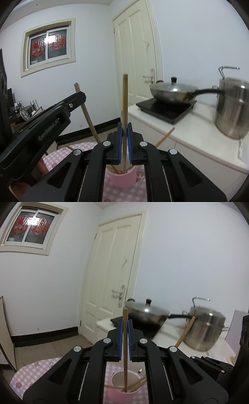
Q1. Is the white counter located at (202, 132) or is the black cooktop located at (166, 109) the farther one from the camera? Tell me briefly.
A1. Looks like the black cooktop.

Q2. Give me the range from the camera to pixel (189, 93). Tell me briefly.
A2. 38.1 cm.

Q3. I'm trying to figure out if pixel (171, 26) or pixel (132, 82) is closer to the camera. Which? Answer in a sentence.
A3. Pixel (171, 26) is nearer.

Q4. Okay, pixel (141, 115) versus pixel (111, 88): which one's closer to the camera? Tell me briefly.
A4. Looks like pixel (141, 115).

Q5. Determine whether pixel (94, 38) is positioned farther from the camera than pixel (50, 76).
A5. yep

